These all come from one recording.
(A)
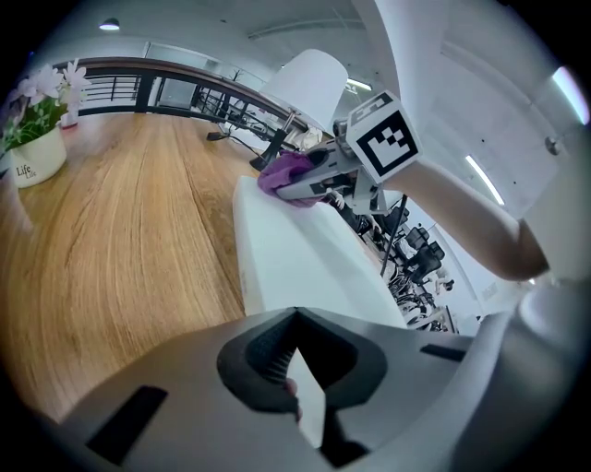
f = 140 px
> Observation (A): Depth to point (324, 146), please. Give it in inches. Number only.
8
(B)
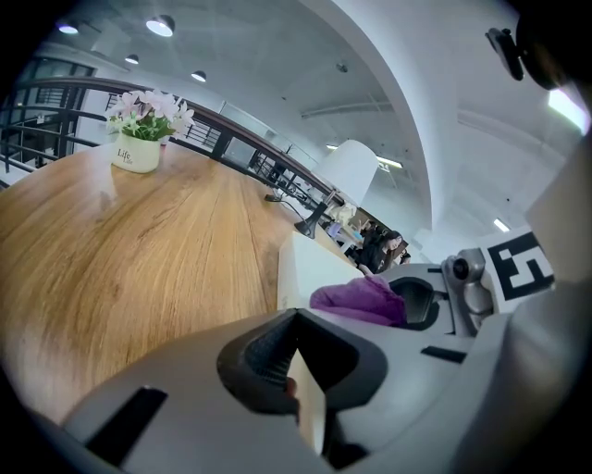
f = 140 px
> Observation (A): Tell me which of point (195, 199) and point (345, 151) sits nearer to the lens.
point (345, 151)
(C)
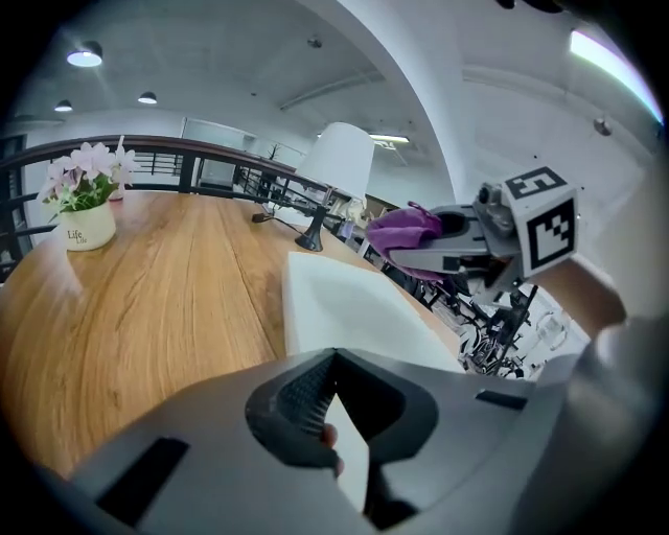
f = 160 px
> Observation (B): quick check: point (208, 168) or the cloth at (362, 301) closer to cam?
cloth at (362, 301)
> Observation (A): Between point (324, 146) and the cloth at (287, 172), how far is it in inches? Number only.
3
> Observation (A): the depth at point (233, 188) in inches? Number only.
11
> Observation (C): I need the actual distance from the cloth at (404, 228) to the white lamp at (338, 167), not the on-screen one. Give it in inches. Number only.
11
